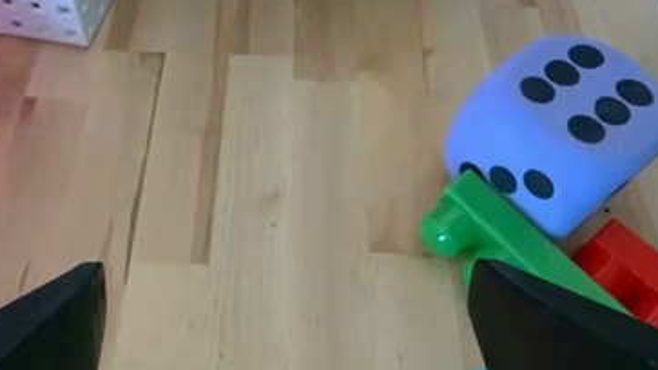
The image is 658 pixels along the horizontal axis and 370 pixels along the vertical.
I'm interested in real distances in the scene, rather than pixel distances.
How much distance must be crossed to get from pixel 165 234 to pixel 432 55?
22.0 cm

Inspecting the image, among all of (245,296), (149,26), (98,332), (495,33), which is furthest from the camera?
(495,33)

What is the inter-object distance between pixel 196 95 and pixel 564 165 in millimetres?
217

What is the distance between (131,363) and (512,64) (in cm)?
24.1

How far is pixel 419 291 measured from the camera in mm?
323

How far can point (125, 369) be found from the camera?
27.9cm

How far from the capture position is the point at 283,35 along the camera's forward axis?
1.347 ft

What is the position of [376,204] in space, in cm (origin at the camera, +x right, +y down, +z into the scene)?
(2.6, 1.1, 34.8)

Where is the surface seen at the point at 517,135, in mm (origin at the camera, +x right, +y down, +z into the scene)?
(88, -24, 296)

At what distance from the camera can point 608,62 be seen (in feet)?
1.035

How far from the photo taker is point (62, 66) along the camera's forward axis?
14.67 inches

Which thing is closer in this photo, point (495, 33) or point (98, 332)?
point (98, 332)

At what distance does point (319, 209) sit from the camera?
0.341 meters

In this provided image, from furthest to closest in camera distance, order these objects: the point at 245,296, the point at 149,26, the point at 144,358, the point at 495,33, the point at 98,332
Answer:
the point at 495,33, the point at 149,26, the point at 245,296, the point at 144,358, the point at 98,332

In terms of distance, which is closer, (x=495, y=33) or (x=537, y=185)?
(x=537, y=185)

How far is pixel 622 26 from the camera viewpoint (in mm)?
453

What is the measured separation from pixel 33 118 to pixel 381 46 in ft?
0.780

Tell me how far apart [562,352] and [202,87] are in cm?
32.5

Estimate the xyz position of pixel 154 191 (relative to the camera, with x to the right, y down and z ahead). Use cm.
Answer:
(-10.2, 0.4, 33.3)

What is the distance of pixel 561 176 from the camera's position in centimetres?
29.1

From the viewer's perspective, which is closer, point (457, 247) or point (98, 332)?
point (98, 332)

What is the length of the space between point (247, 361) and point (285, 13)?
0.249 meters

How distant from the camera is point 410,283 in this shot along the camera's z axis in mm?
325
